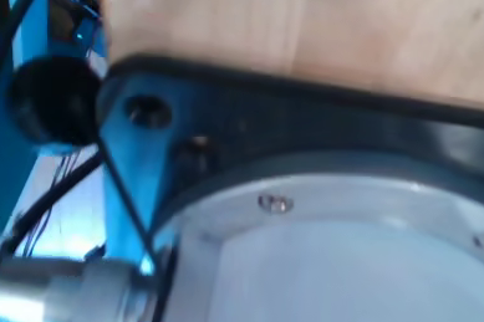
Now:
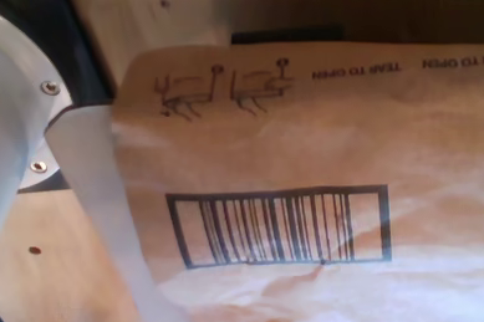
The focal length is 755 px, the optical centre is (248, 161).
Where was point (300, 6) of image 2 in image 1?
out of view
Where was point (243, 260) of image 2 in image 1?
out of view
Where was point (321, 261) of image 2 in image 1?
out of view
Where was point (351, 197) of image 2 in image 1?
out of view
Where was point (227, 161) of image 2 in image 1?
out of view
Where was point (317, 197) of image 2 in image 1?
out of view
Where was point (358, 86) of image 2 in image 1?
out of view
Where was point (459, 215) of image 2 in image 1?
out of view
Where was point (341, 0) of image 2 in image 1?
out of view
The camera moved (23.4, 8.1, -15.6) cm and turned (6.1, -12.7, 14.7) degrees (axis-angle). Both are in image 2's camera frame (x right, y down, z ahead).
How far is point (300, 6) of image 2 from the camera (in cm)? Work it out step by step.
In image 1: out of view, so can't triangulate
Depth by eye ≈ 32.0 cm
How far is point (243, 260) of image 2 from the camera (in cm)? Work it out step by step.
In image 1: out of view, so can't triangulate
Depth by eye ≈ 27.3 cm
